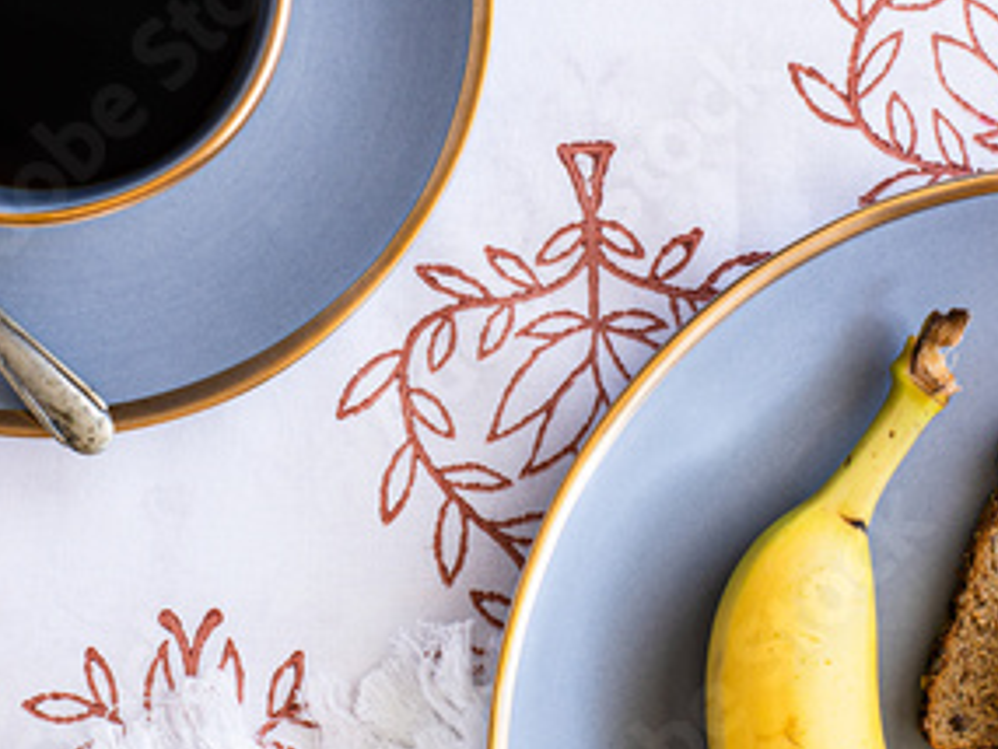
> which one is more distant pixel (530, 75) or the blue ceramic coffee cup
I think pixel (530, 75).
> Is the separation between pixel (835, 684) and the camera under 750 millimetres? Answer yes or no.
yes
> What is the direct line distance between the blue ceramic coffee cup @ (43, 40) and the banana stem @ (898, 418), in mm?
My estimate is 194 millimetres.
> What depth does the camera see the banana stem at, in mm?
525 millimetres or so.
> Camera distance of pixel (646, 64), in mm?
553 millimetres.
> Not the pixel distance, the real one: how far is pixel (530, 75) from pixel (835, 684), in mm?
It's about 151 millimetres.
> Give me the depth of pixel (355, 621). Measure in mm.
Roughly 551 millimetres from the viewpoint.
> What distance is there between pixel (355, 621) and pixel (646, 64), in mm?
~141 millimetres
